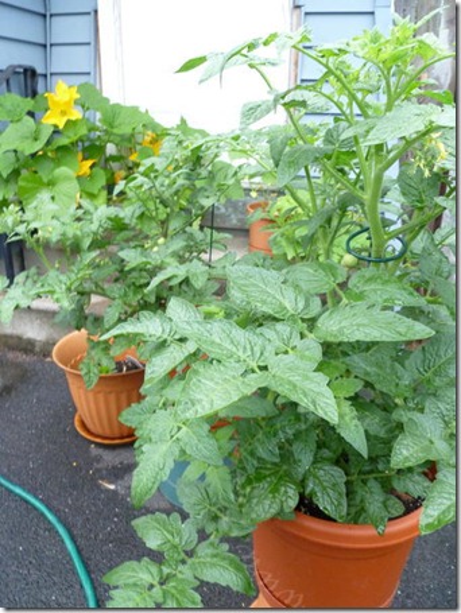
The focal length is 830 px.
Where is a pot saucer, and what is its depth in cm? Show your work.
Pixel: (99, 437)
Endpoints: (74, 425), (131, 442)
Span in pixels = √((131 − 74)² + (442 − 425)²) = 59 px
True span ≈ 18.5 cm
Depth = focal length × true span ÷ span in pixels = 830 × 18.5 ÷ 59 = 260.3 cm
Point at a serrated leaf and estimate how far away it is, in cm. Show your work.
Pixel: (367, 325)
Endpoints: (316, 324), (433, 332)
Span in pixels = √((433 − 316)² + (332 − 324)²) = 117 px
True span ≈ 16.9 cm
Depth = focal length × true span ÷ span in pixels = 830 × 16.9 ÷ 117 = 119.9 cm
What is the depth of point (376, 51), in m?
1.318
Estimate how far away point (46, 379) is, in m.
2.992
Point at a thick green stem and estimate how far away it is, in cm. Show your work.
Pixel: (375, 214)
Endpoints: (375, 170), (376, 257)
Span in pixels = √((376 − 375)² + (257 − 170)²) = 87 px
True span ≈ 15.5 cm
Depth = focal length × true span ÷ span in pixels = 830 × 15.5 ÷ 87 = 147.9 cm
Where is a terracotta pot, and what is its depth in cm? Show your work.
Pixel: (330, 562)
Endpoints: (255, 569), (409, 554)
Span in pixels = √((409 − 255)² + (569 − 554)²) = 155 px
True span ≈ 28.2 cm
Depth = focal length × true span ÷ span in pixels = 830 × 28.2 ÷ 155 = 151.0 cm
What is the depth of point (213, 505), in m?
1.460
